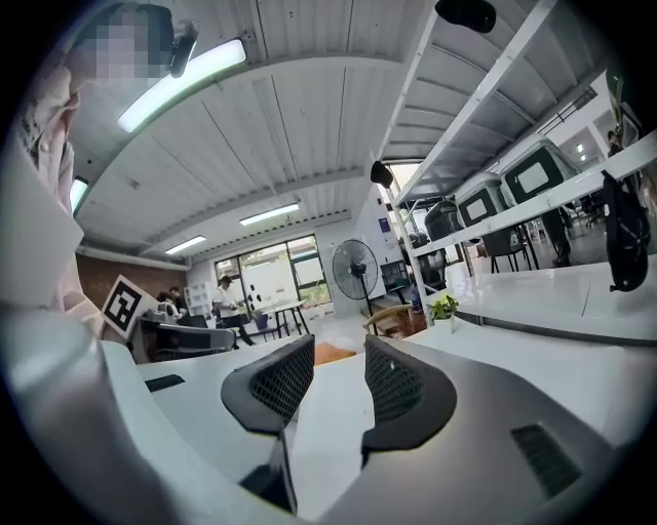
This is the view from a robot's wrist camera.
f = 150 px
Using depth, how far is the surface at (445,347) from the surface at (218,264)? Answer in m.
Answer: 5.76 m or so.
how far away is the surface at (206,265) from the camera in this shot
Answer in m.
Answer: The depth is 4.07 m.
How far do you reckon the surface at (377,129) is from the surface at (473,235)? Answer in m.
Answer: It comes to 2.17 m.
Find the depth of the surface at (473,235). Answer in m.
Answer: About 0.53 m from the camera.
